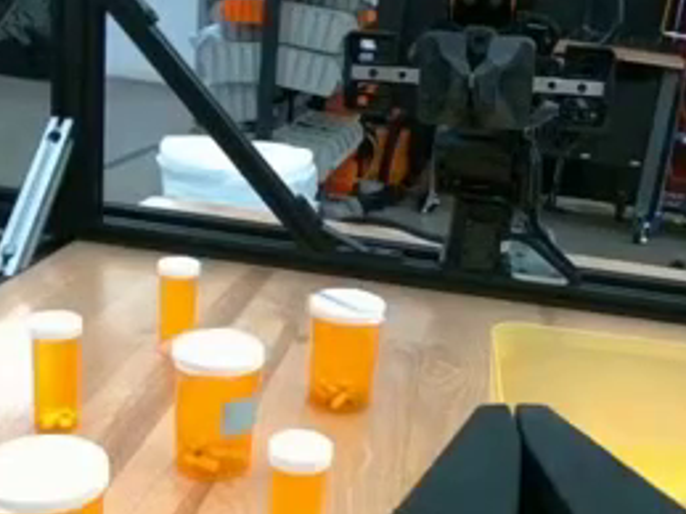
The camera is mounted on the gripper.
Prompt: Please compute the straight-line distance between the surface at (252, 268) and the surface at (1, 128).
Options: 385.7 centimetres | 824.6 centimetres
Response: 385.7 centimetres

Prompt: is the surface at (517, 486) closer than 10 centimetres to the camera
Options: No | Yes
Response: Yes

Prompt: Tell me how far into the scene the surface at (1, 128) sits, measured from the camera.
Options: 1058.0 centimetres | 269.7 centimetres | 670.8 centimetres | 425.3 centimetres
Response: 425.3 centimetres

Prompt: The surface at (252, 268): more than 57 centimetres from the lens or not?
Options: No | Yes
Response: Yes

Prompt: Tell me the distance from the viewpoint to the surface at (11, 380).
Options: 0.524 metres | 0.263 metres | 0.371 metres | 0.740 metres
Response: 0.524 metres

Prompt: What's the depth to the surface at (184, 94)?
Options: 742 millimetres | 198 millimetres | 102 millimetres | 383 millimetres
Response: 742 millimetres

